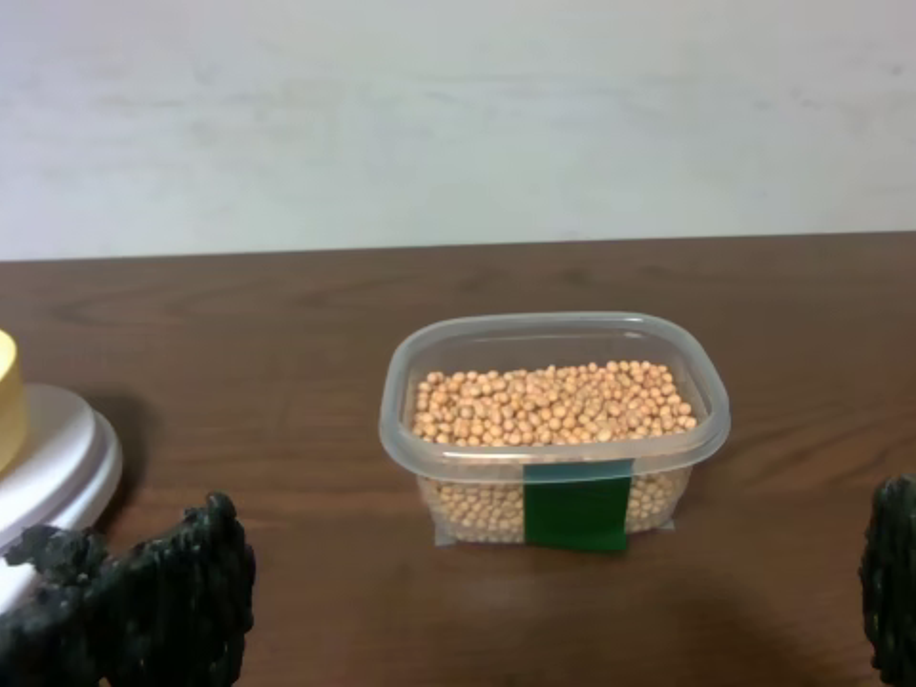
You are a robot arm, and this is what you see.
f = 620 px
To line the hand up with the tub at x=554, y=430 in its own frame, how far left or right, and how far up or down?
Aligning the claw with the tub at x=554, y=430 in the end effector's frame takes 0.4 cm to the right and 8.5 cm down.

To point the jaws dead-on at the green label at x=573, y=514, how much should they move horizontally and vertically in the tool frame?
Aligning the claw with the green label at x=573, y=514 in gripper coordinates takes 1.3 cm to the right and 11.8 cm down.

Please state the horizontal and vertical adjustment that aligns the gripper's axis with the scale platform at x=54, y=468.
The gripper should go 23.5 cm to the left and 10.6 cm down.

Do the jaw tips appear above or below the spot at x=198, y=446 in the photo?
In the photo, the jaw tips are below the spot at x=198, y=446.

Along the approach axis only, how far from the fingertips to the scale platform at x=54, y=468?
Looks like 16.7 cm.

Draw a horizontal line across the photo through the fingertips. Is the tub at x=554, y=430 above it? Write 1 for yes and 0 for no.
1.

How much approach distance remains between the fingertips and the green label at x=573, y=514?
The green label at x=573, y=514 is 15.2 cm ahead.

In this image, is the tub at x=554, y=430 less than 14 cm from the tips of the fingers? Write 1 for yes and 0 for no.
0

